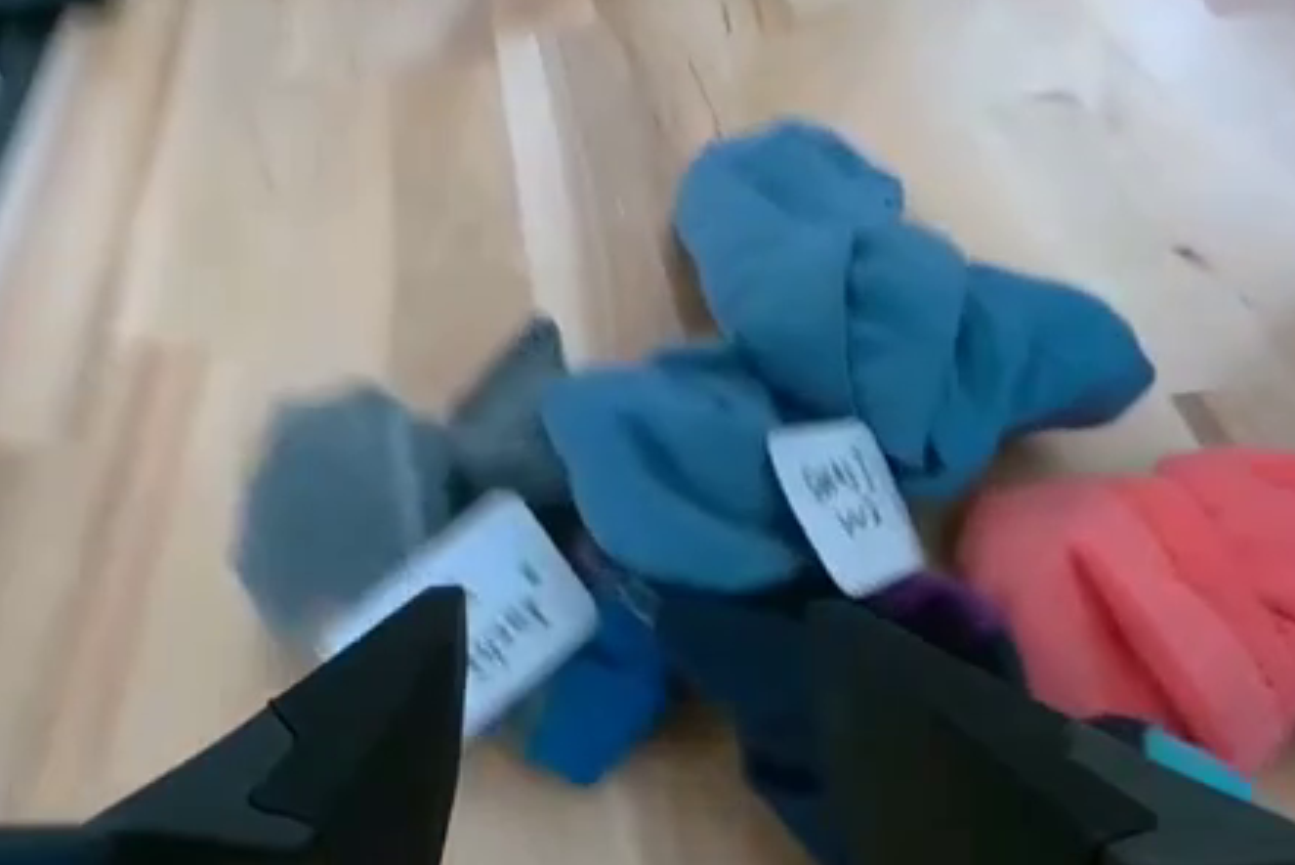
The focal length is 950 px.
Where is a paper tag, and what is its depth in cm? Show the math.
Pixel: (824, 455)
Opposite edges: (813, 427), (882, 585)
Apparent span = √((882 - 813)² + (585 - 427)²) = 172 px
Physical span ≈ 3.5 cm
Distance = focal length · physical span / apparent span = 950 · 3.5 / 172 = 19.3 cm
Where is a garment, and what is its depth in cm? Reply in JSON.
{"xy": [1214, 587], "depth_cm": 19.4}
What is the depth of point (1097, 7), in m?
0.412
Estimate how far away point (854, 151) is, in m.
0.320
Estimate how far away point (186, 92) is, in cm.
37.8
